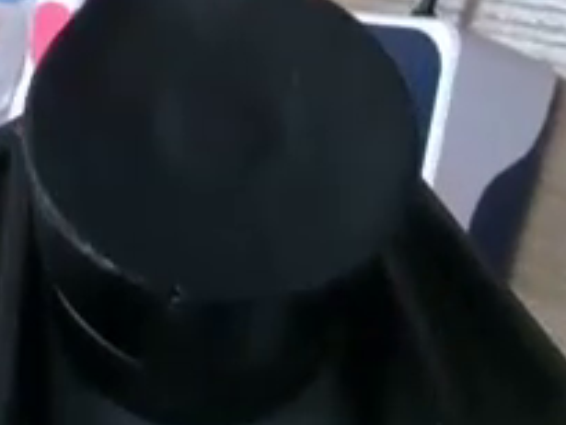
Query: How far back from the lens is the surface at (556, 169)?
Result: Roughly 30.0 cm
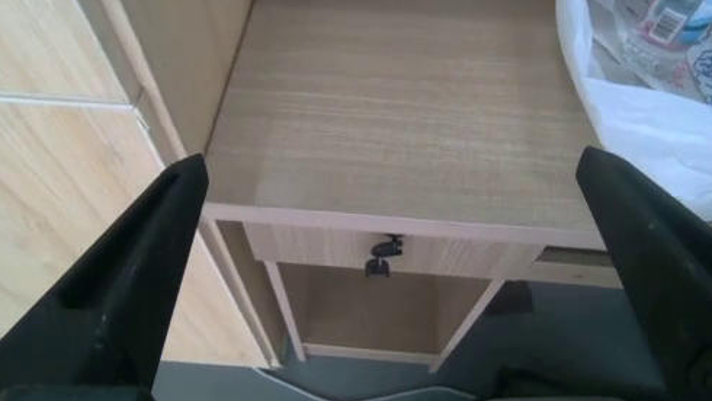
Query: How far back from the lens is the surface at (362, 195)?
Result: Roughly 40.1 cm
